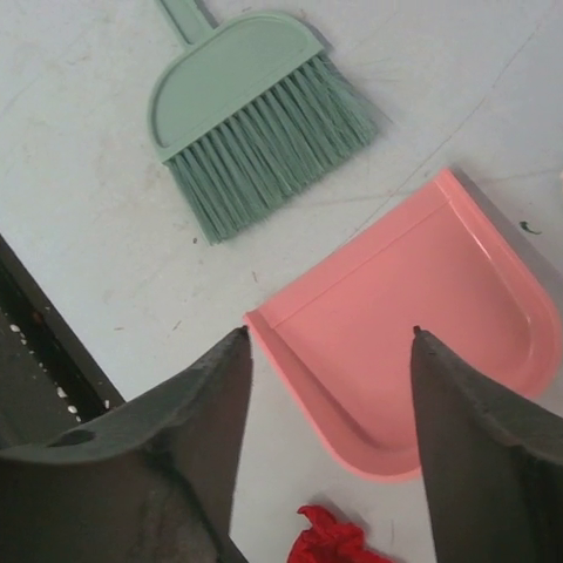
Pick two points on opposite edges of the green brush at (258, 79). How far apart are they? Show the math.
Physical size ≈ 12.1 cm
Opposite edges: (153, 143), (321, 43)
Size in the image = √((321 - 153)² + (143 - 43)²) = 196 px
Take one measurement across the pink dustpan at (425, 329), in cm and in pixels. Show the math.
Physical size ≈ 14.2 cm
Opposite edges: (307, 415), (520, 261)
Size in the image = √((520 - 307)² + (415 - 261)²) = 263 px
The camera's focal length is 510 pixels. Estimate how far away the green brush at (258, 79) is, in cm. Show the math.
Distance = focal length × physical size / size in the image = 510 × 12.1 / 196 = 31.5 cm
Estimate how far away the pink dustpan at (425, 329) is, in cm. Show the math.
Distance = focal length × physical size / size in the image = 510 × 14.2 / 263 = 27.5 cm
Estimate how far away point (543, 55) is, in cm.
28.7
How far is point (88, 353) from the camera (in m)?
0.323
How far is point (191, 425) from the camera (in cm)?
8.2
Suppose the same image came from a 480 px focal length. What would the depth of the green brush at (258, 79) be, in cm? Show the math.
Distance = focal length × physical size / size in the image = 480 × 12.1 / 196 = 29.6 cm
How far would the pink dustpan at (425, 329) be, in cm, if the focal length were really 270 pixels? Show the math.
Distance = focal length × physical size / size in the image = 270 × 14.2 / 263 = 14.6 cm
